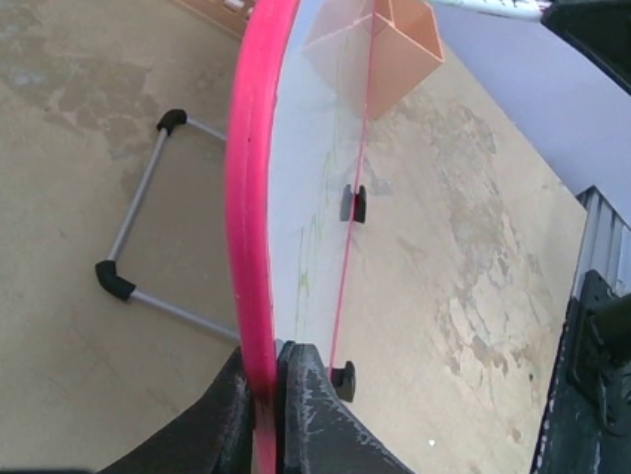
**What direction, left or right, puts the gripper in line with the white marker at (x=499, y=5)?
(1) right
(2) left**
1

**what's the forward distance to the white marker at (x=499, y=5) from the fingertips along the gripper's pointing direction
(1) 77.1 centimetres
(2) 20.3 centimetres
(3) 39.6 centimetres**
2

